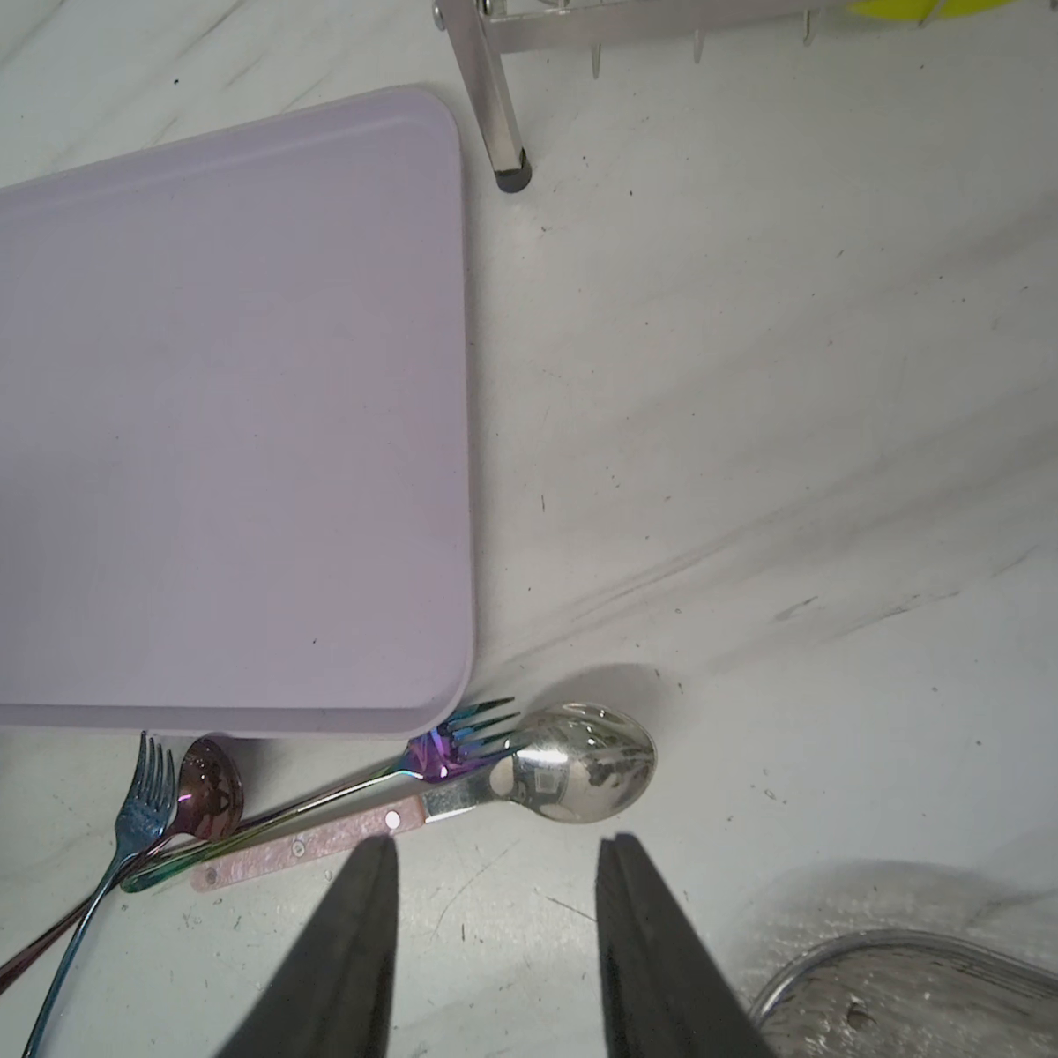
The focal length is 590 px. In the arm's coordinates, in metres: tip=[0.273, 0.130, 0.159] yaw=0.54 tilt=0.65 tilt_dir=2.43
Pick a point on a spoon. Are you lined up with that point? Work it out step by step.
Spoon: pixel (212, 787)
Spot straight below the gripper: (584, 737)
Gap right in the picture ≈ -0.161 m
Gap up in the picture ≈ -0.029 m
Picture right, in the arm's axes = (cos(yaw), sin(yaw)) = (cos(0.54), sin(0.54)) = (0.858, 0.514)
Picture up, in the arm's axes = (-sin(yaw), cos(yaw)) = (-0.514, 0.858)
Move = gap right × picture right + gap up × picture up = -0.161 × (0.858, 0.514) + (-0.029) × (-0.514, 0.858) = (-0.123, -0.108) m
Goal = tip + move = (0.273, 0.130) + (-0.123, -0.108) = (0.150, 0.022) m
Length of the move = √((-0.123)² + (-0.108)²) = 0.164 m
Lined up (within 0.02 m)? 0.164 ≥ 0.02, so no
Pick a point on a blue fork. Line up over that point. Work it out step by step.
Blue fork: pixel (147, 809)
Spot straight below the gripper: (584, 737)
Gap right in the picture ≈ -0.199 m
Gap up in the picture ≈ -0.042 m
Picture right, in the arm's axes = (cos(yaw), sin(yaw)) = (cos(0.54), sin(0.54)) = (0.858, 0.514)
Picture up, in the arm's axes = (-sin(yaw), cos(yaw)) = (-0.514, 0.858)
Move = gap right × picture right + gap up × picture up = -0.199 × (0.858, 0.514) + (-0.042) × (-0.514, 0.858) = (-0.149, -0.138) m
Goal = tip + move = (0.273, 0.130) + (-0.149, -0.138) = (0.124, -0.008) m
Length of the move = √((-0.149)² + (-0.138)²) = 0.203 m
Lined up before the move (within 0.02 m)? 0.203 ≥ 0.02, so no
